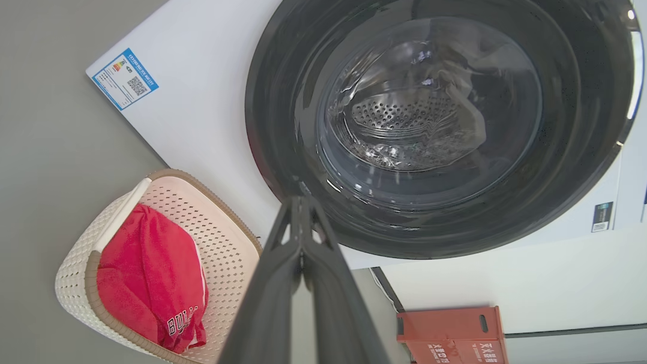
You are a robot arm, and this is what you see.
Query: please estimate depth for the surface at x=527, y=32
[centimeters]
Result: The camera is 32 cm from the surface at x=527, y=32.
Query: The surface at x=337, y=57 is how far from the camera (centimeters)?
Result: That's 37 cm.
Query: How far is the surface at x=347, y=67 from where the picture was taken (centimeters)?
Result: Approximately 39 cm.
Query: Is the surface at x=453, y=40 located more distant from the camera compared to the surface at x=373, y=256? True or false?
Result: false
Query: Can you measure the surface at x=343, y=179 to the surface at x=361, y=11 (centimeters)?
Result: Looks like 26 cm.
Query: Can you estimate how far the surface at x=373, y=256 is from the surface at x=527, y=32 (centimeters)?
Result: Around 45 cm, point to point.
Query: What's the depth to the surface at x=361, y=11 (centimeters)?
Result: It's about 32 cm away.
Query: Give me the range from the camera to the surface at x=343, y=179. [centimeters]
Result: The camera is 50 cm from the surface at x=343, y=179.
